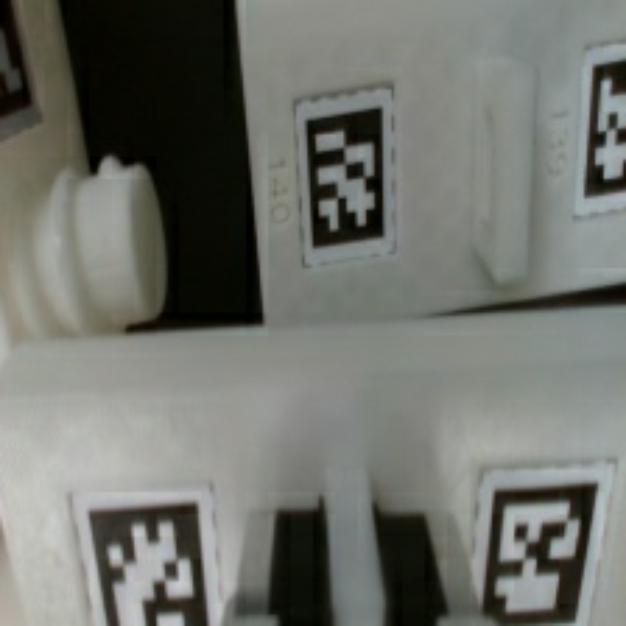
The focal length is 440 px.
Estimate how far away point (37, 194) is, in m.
0.097
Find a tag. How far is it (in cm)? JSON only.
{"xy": [342, 169], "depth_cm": 11.7}
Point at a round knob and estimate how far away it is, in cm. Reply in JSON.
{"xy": [99, 238], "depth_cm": 9.1}
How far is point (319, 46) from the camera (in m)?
0.111
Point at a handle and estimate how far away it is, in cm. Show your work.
Pixel: (498, 169)
Opposite edges: (473, 170), (532, 170)
Size in pixels = 532 − 473 = 59 px
Actual size ≈ 1.5 cm
Distance = focal length × actual size ÷ size in pixels = 440 × 1.5 ÷ 59 = 11.2 cm
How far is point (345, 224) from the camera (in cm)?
12.0
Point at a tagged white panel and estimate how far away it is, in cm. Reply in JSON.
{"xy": [141, 448], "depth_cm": 7.5}
